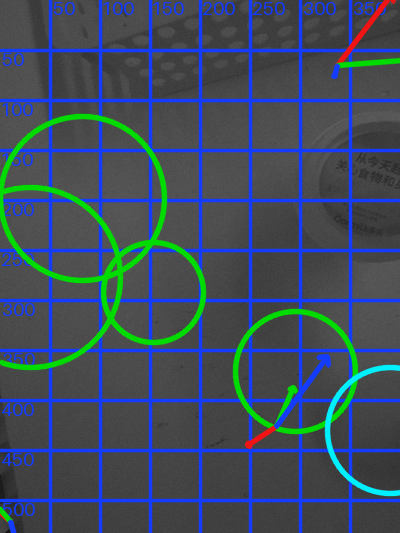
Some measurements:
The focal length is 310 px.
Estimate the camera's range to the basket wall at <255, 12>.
about 15.2 cm
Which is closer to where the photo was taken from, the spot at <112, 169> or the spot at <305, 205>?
the spot at <305, 205>
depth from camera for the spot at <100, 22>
about 19.1 cm
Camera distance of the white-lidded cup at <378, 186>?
about 14.0 cm
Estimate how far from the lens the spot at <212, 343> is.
about 24.8 cm
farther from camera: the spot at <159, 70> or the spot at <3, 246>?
the spot at <3, 246>
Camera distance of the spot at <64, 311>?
about 29.5 cm
